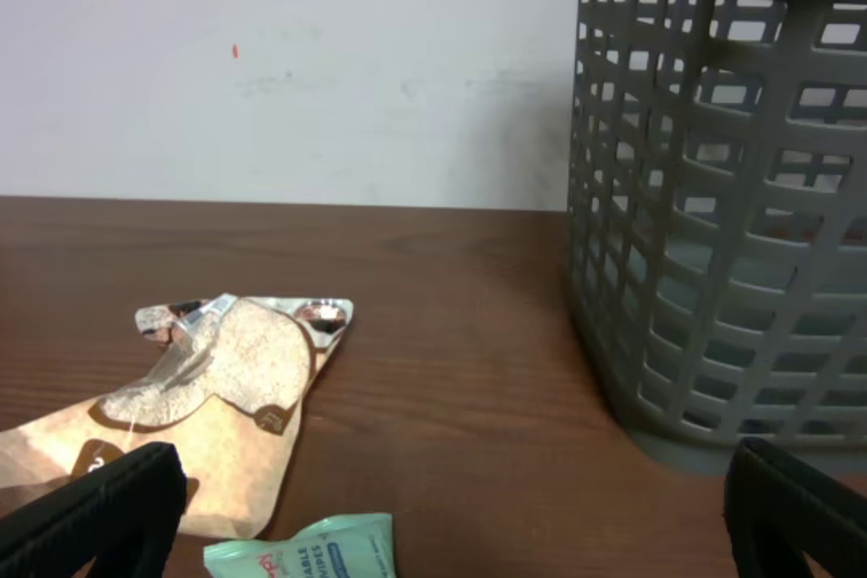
Give the distance from the end effector fingertips to the cream snack pouch at (212, 403). Answer: 25.1 centimetres
Give the distance from the end effector fingertips to the teal wipes packet at (341, 548). Answer: 15.7 centimetres
